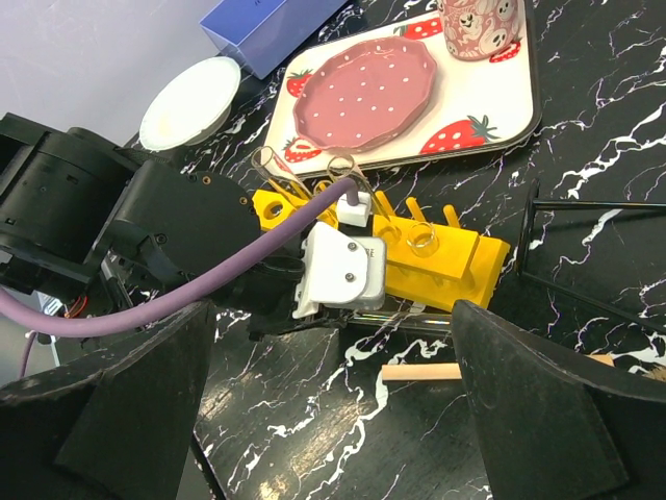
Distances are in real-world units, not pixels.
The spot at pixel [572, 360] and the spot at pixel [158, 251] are 7 in apart.
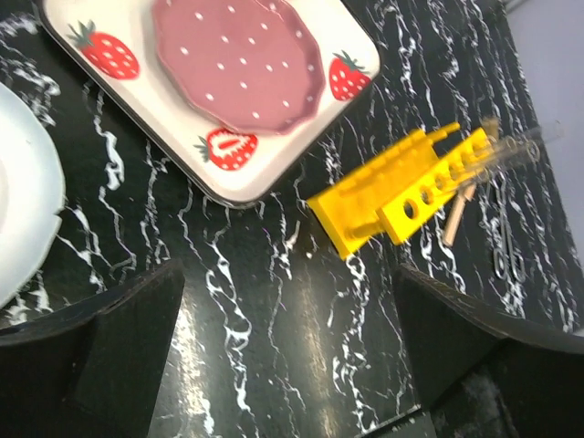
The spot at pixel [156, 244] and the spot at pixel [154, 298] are 8 in apart.
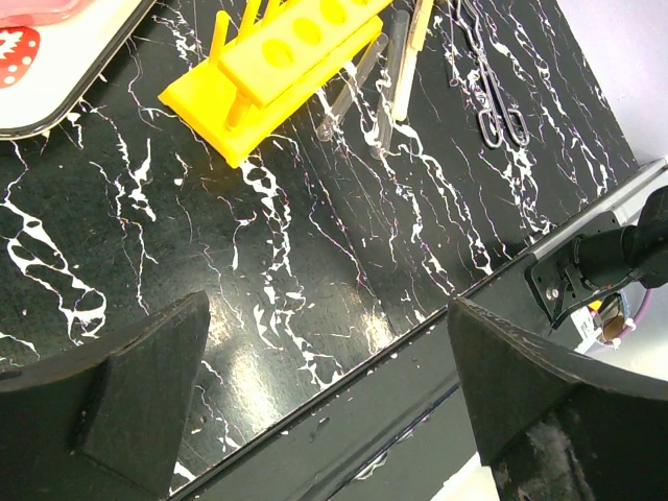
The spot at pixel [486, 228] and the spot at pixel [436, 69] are 7 in apart.
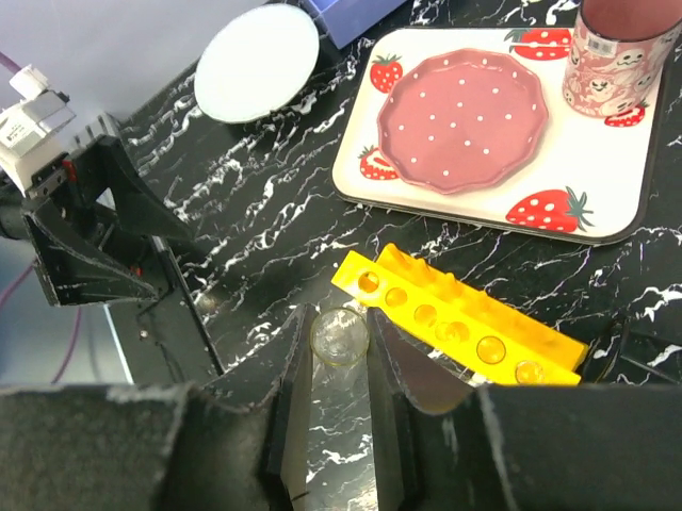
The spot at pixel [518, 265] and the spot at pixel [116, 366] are 22 in apart.
